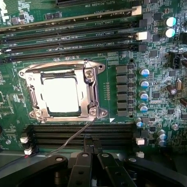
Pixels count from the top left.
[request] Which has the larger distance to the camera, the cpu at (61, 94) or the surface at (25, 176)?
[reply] the cpu at (61, 94)
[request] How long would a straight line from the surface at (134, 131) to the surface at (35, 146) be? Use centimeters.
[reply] 13.8 centimeters
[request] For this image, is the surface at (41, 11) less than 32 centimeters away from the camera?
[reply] yes
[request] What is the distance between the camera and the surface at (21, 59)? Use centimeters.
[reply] 17.6 centimeters
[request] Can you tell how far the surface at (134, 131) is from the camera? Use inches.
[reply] 7.3 inches
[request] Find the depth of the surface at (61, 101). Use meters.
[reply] 0.187 meters
